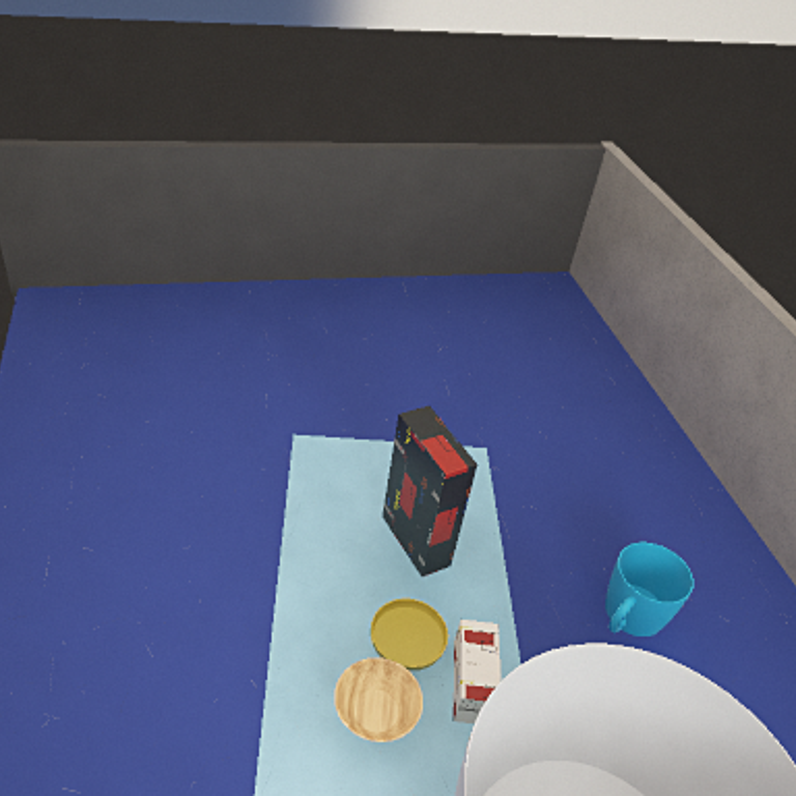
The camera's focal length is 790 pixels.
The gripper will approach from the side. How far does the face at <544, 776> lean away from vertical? 90 deg
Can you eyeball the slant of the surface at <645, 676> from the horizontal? 88 deg
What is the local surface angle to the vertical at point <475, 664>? 90 deg
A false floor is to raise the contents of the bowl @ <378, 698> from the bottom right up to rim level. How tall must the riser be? 2 centimetres
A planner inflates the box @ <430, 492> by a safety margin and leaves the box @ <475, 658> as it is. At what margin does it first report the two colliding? 8 centimetres
